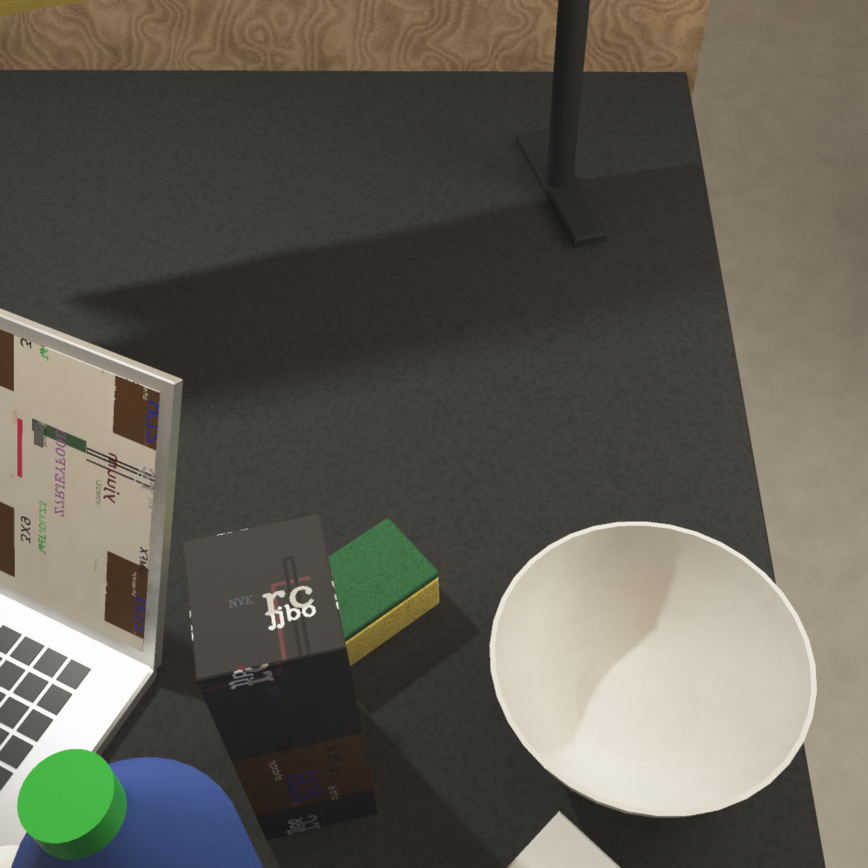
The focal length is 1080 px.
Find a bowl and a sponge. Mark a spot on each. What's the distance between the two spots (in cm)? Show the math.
Bowl: at (653, 669), depth ≈ 69.3 cm
Sponge: at (380, 587), depth ≈ 69.5 cm
Difference across the image ≈ 18.2 cm
Depth difference = 69.5 - 69.3 = 0.2 cm
Total distance = sqrt(difference across the image^2 + depth difference^2) = sqrt(18.2^2 + 0.2^2) = 18.2 cm
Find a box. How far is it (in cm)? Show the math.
Location: (279, 674)
Edges: (202, 695), (349, 665)
Size in the image = sqrt((349 - 202)^2 + (695 - 665)^2) = 150 px
Physical size ≈ 6.6 cm
Depth = focal length * physical size / size in the image = 1080 * 6.6 / 150 = 47.5 cm
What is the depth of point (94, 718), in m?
0.67
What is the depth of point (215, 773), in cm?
66.2
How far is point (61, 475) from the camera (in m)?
0.66
